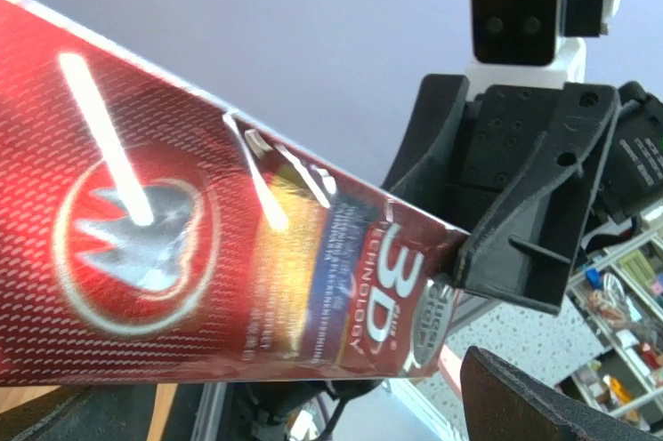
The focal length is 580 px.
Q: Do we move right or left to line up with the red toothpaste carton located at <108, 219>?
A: left
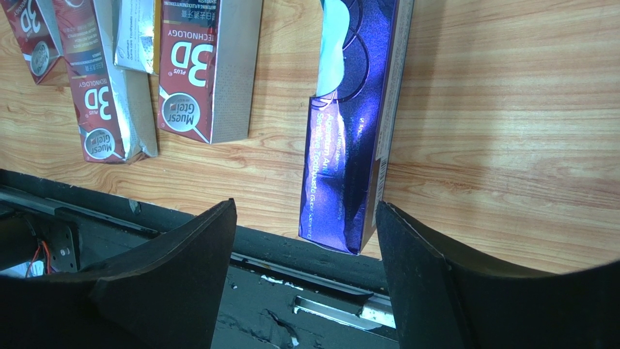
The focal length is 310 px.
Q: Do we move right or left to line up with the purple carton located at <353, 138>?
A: right
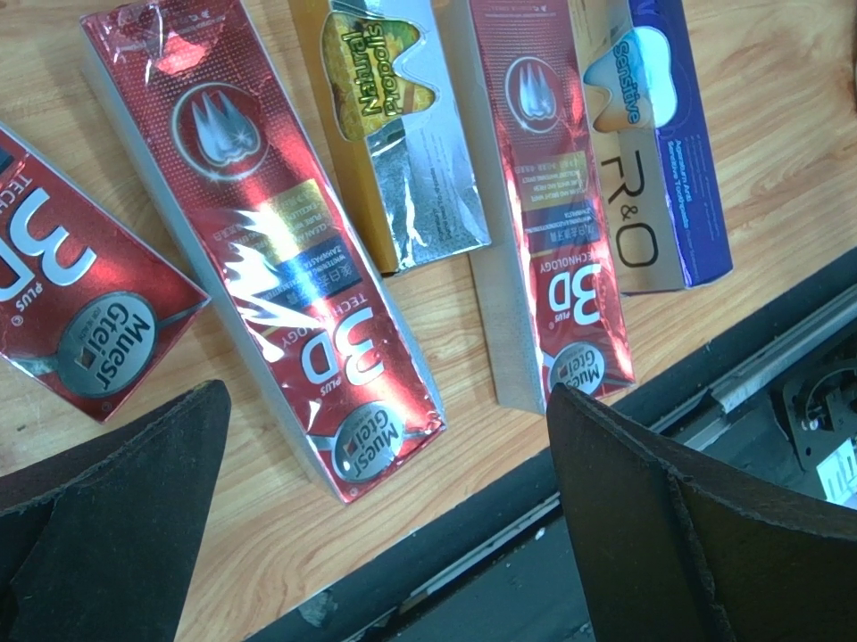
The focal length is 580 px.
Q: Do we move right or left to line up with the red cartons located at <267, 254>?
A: left
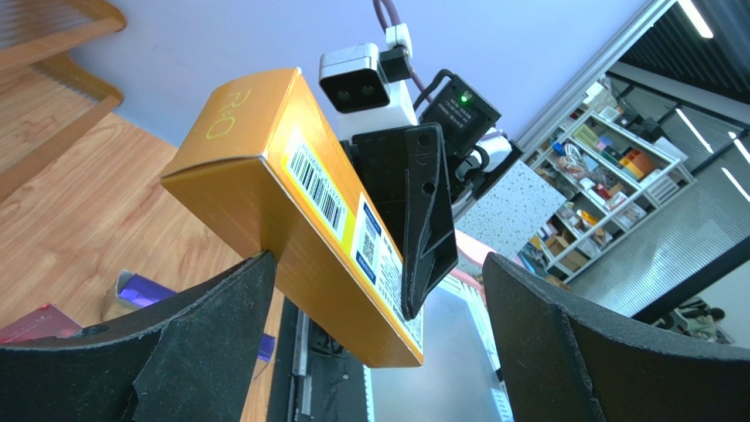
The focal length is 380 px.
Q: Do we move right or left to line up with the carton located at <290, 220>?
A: left
